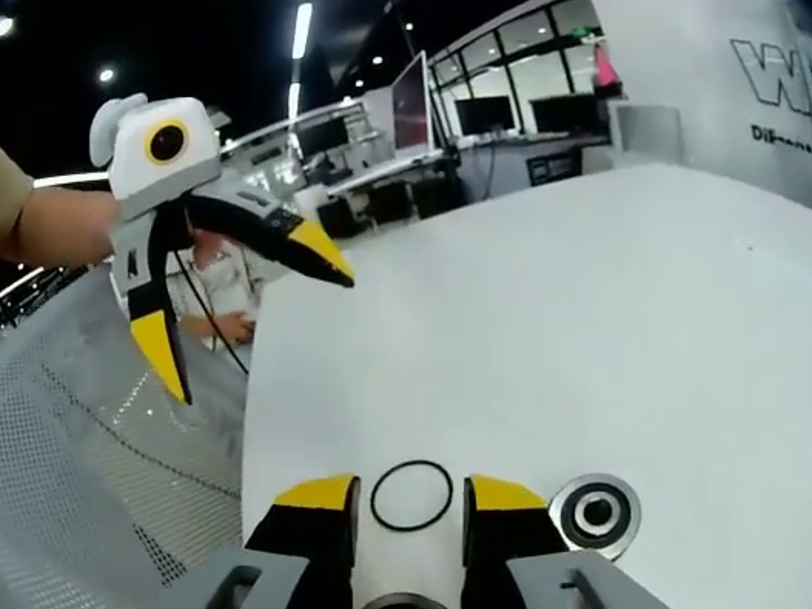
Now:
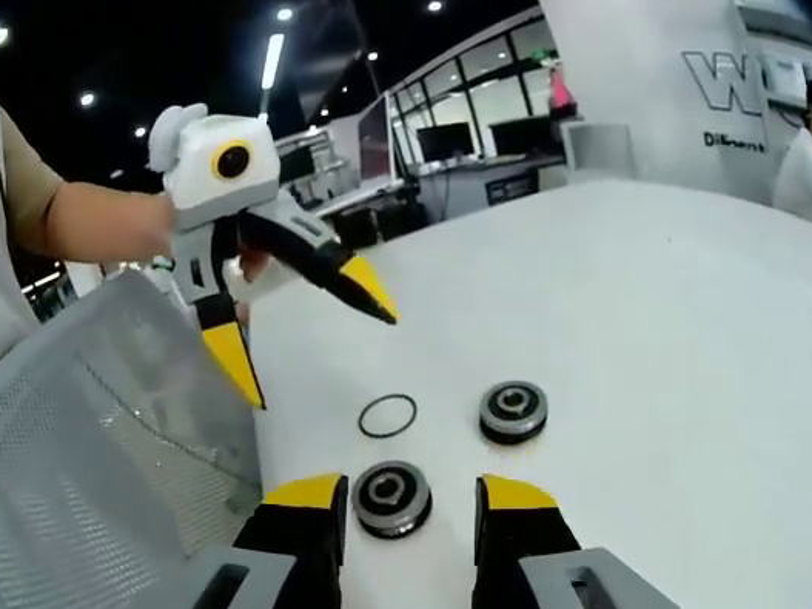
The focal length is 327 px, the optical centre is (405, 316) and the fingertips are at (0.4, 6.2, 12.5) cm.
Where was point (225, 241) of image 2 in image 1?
[173, 228]
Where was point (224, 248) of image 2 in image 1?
[174, 238]
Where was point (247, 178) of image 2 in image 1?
[183, 159]
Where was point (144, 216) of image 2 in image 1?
[97, 212]
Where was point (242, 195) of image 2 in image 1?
[181, 177]
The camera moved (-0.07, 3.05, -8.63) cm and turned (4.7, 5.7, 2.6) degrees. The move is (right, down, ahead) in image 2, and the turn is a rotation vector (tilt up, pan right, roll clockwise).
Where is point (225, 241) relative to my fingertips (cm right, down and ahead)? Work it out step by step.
Same point in image 1: (173, 228)
Lens distortion: too large to triangulate
Depth by eye: about 20.8 cm
Right of the camera: about -13.1 cm
Down from the camera: about -5.5 cm
From the fingertips = (right, down, depth) - fingertips = (-13.1, -5.5, 20.8) - (0.4, 6.2, 12.5) = (-13.5, -11.7, 8.3) cm
If I closed now, would that point be between the fingertips? no
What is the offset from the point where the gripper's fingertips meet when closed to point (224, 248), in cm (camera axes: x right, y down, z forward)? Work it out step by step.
Same point in image 1: (174, 238)
Lens distortion: too large to triangulate
Depth by eye: about 21.1 cm
Right of the camera: about -13.4 cm
Down from the camera: about -5.0 cm
From the fingertips = (right, down, depth) - fingertips = (-13.4, -5.0, 21.1) - (0.4, 6.2, 12.5) = (-13.8, -11.2, 8.6) cm
If I closed now, would that point be between the fingertips? no
